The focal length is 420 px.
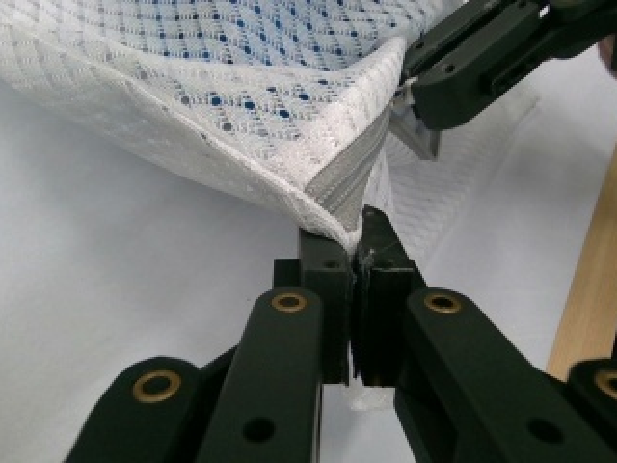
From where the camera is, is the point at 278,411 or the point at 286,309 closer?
the point at 278,411

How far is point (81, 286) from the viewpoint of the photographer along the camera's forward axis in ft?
0.45

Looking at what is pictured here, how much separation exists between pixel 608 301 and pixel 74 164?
305 millimetres

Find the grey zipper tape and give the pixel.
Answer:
[348, 178]

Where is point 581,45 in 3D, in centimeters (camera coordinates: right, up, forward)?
(8.0, 5.5, 12.4)

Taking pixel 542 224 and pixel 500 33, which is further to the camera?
pixel 542 224

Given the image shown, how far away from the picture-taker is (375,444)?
6.03 inches

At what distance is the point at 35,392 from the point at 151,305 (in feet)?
0.13

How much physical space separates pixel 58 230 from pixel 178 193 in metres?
0.04

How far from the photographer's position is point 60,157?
15.0 centimetres

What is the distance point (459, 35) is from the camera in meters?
0.13

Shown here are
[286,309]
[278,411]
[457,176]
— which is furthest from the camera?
[457,176]

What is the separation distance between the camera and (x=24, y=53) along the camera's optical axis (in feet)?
0.41

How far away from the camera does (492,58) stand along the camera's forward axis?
0.396 feet

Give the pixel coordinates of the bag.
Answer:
(207,95)

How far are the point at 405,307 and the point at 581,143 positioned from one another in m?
0.28

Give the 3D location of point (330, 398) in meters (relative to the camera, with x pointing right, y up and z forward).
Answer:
(0.008, -0.061, 0.153)

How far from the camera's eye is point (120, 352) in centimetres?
13.3

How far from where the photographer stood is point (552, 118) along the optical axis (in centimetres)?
28.6
